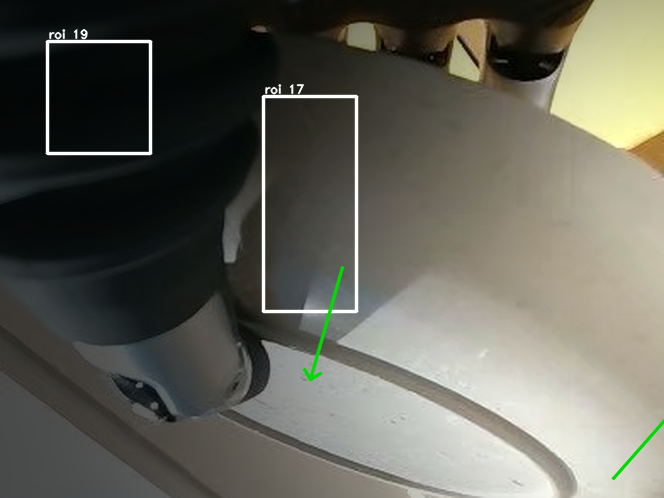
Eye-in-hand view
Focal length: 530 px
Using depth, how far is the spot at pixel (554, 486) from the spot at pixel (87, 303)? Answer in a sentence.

The actual distance between the spot at pixel (554, 486) and the spot at pixel (87, 303) is close to 4.1 inches.

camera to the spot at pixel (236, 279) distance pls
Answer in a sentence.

From the viewpoint of this photo, the spot at pixel (236, 279) is 3.5 inches away.

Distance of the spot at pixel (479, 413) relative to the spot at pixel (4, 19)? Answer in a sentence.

The spot at pixel (479, 413) lies at a distance from the spot at pixel (4, 19) of about 3.6 inches.

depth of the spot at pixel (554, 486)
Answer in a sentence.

From the look of it, the spot at pixel (554, 486) is 4.5 inches from the camera.

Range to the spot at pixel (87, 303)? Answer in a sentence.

Along the camera's viewing axis, the spot at pixel (87, 303) is 2.5 inches out.

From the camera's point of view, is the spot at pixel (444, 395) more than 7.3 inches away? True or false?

False

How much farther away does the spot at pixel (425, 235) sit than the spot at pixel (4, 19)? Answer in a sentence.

From the camera, the spot at pixel (425, 235) is more distant than the spot at pixel (4, 19) by 1.7 inches.

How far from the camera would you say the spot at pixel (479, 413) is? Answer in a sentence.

Relative to the camera, the spot at pixel (479, 413) sits at a depth of 3.9 inches.

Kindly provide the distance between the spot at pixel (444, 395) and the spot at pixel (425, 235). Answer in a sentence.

Between the spot at pixel (444, 395) and the spot at pixel (425, 235), the distance is 1.3 inches.

